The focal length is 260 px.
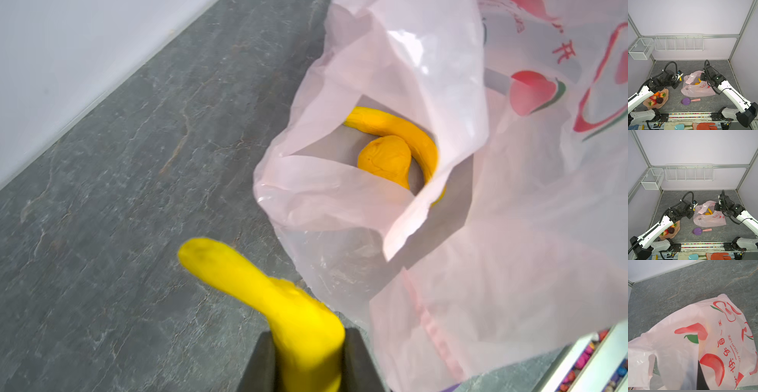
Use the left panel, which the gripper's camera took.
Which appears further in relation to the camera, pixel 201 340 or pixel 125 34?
pixel 125 34

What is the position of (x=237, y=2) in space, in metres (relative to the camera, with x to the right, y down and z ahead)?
(-0.144, -0.336, 0.481)

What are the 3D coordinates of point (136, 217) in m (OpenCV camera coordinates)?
(-0.266, 0.031, 0.376)

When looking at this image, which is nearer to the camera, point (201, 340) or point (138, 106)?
point (201, 340)

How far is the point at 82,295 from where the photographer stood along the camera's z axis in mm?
350

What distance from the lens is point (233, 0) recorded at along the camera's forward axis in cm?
48.4

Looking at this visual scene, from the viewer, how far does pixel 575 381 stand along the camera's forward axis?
280 millimetres

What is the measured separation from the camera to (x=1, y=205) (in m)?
0.404

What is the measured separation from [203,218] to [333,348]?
329 mm

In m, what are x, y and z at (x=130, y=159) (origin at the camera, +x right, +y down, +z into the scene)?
(-0.295, -0.055, 0.405)

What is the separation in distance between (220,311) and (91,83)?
0.440 metres

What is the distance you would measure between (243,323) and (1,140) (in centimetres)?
48.8

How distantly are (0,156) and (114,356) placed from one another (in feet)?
1.243

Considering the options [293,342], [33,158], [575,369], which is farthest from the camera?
[33,158]

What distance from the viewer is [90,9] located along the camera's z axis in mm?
391

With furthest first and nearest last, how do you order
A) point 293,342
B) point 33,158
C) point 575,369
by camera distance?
point 33,158 > point 575,369 > point 293,342

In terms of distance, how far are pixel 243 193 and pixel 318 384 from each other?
314mm

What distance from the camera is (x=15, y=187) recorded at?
16.18 inches

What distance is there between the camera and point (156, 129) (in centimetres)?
41.7

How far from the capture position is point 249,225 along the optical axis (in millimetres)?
357

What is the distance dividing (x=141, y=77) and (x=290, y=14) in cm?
28.7

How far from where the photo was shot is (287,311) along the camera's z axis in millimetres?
83

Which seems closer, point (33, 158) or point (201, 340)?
point (201, 340)
